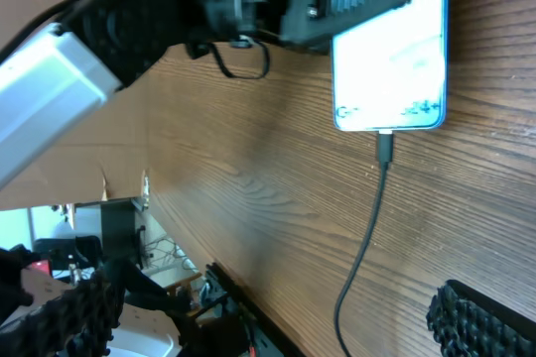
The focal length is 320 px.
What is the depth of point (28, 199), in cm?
73.9
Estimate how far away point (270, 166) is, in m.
0.460
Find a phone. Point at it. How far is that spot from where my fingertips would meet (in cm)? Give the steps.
Where the fingertips would meet: pixel (282, 295), depth ≈ 9.5 cm
Phone: pixel (390, 51), depth ≈ 23.2 cm
Forward = object depth - fingertip depth = 23.2 - 9.5 = 13.7 cm
Right of the fingertips ≈ 7.8 cm
Down from the fingertips ≈ -12.6 cm
Distance = sqrt(forward^2 + right^2 + down^2) = sqrt(13.7^2 + 7.8^2 + (-12.6)^2) = 20.2 cm
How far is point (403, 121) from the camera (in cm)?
23.3
